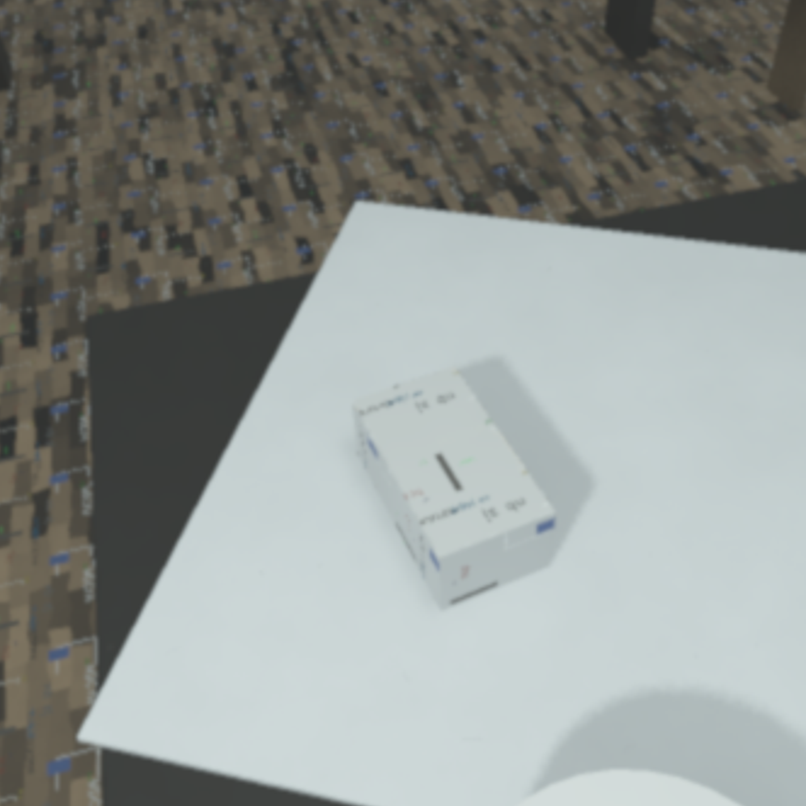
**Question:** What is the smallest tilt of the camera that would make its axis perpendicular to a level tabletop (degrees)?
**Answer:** 44

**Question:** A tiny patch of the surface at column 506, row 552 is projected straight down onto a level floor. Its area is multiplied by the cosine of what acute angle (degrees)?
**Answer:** 90

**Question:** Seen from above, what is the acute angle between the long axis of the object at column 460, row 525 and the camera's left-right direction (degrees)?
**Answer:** 67

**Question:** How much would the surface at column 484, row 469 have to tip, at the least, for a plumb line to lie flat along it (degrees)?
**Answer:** 90

